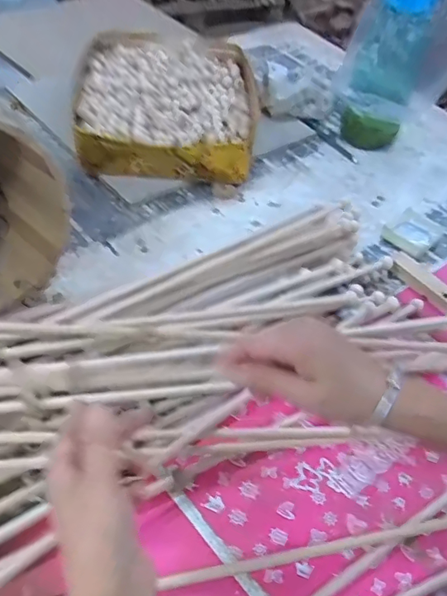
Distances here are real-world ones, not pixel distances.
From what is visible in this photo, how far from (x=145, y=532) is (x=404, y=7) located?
807 millimetres

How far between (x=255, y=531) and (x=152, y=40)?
91.8 centimetres

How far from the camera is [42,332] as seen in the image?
527 mm

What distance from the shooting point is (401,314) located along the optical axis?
659 millimetres

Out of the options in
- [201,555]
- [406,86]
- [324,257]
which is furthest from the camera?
[406,86]

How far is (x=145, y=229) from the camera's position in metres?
0.762

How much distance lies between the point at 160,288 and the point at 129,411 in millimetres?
152

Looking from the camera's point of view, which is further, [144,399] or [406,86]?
[406,86]

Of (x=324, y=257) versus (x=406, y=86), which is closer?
(x=324, y=257)

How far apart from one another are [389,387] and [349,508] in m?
0.184

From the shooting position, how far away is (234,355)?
39.3 centimetres

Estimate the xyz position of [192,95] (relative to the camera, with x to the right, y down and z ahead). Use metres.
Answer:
(-0.050, -0.332, 0.972)

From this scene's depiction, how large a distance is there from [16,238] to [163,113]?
1.219 ft

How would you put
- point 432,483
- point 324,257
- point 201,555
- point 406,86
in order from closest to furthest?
1. point 201,555
2. point 432,483
3. point 324,257
4. point 406,86

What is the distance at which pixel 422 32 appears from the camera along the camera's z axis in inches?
32.24

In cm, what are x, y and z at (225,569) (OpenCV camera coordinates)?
(0.2, 24.5, 41.4)

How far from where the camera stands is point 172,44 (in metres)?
1.038

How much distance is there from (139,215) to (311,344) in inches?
18.43

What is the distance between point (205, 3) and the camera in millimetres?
2662

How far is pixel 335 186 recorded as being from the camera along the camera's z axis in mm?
889

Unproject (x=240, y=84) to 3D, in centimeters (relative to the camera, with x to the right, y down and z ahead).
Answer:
(3.5, -35.9, 99.4)

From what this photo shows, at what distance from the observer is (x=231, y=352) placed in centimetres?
39.4

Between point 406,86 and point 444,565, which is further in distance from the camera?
point 406,86
